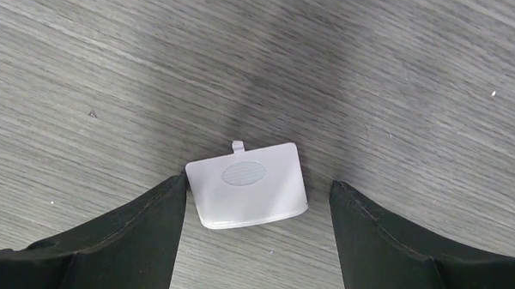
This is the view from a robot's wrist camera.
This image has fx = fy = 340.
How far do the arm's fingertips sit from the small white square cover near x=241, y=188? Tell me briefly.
0.8 centimeters, roughly.
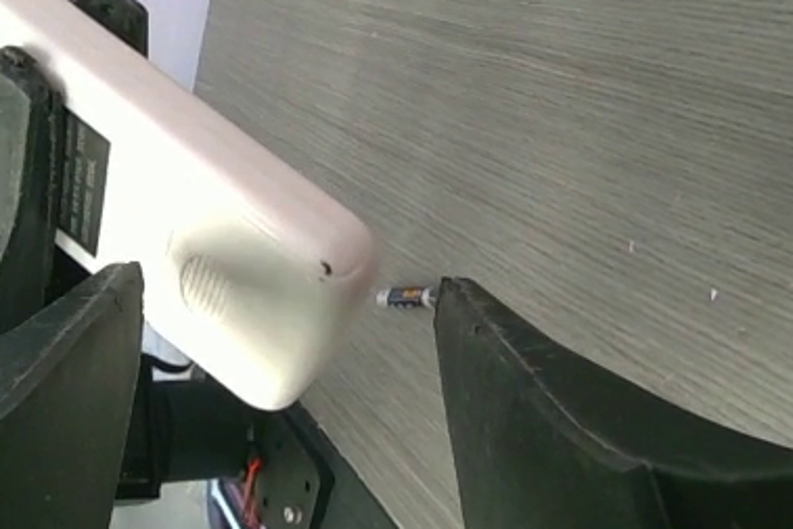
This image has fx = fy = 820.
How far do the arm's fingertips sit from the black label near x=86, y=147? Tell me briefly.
4.4 centimeters, roughly.
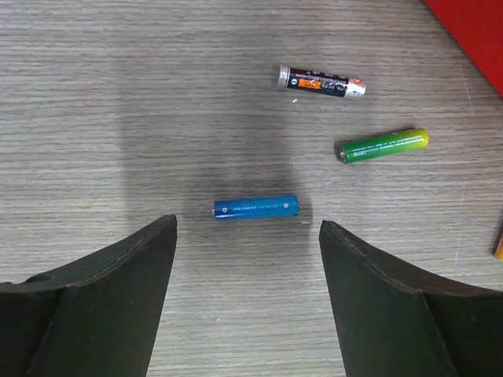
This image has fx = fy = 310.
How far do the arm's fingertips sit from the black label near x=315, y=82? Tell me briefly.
7.5 centimeters, roughly.
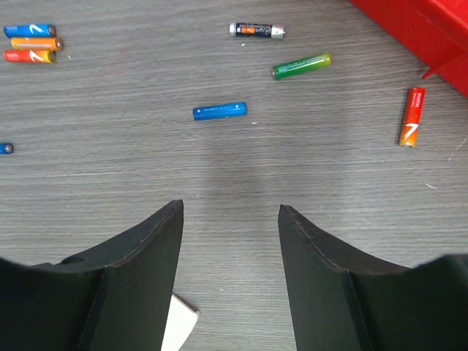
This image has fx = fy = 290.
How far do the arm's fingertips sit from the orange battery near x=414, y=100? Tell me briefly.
16.2 centimeters, roughly.
